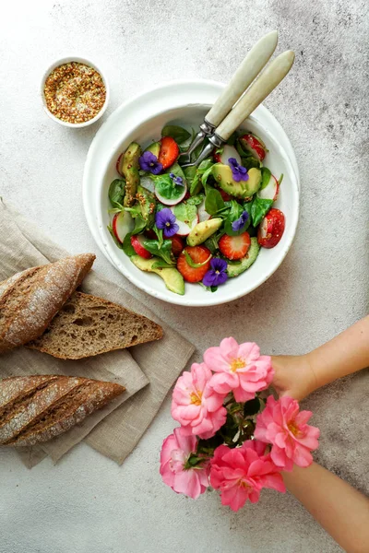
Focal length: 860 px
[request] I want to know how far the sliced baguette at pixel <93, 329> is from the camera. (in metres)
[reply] 1.043m.
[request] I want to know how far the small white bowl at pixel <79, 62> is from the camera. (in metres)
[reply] 1.031m.
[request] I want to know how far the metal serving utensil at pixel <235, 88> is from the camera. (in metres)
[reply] 0.945m.
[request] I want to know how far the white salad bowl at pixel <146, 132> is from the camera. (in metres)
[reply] 0.997m.
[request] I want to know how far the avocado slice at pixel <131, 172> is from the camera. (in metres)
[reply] 0.998m.
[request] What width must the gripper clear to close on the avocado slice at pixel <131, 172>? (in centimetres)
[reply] 1.9cm.
